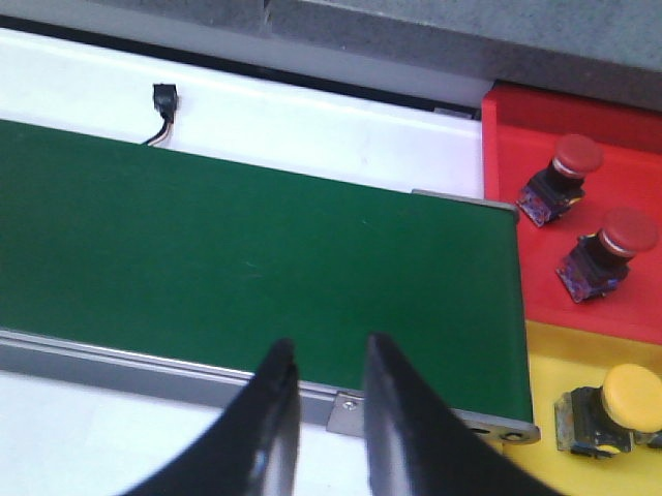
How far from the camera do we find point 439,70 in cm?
47.7

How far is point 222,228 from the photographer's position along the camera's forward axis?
32.9 centimetres

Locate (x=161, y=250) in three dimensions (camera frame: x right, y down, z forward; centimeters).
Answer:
(-10.2, 0.9, 31.6)

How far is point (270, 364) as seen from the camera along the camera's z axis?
0.10 meters

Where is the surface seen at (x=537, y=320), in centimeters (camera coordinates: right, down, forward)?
(14.7, 6.0, 36.0)

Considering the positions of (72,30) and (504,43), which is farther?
(72,30)

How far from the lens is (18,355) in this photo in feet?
0.98

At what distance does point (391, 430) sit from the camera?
7.8cm

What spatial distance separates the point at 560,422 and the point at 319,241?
0.20m

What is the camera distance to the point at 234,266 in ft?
1.03

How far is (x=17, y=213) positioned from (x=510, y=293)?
0.31m

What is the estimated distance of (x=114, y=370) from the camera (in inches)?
11.67

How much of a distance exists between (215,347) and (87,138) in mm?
183

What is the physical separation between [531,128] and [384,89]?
0.499 feet

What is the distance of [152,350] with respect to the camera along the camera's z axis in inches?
11.03

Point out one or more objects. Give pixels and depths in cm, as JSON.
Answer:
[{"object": "red tray", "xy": [507, 134], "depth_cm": 51.1}, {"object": "yellow tray", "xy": [548, 403], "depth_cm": 36.0}]

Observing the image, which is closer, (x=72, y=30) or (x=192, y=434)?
(x=192, y=434)

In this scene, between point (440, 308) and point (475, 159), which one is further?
point (475, 159)
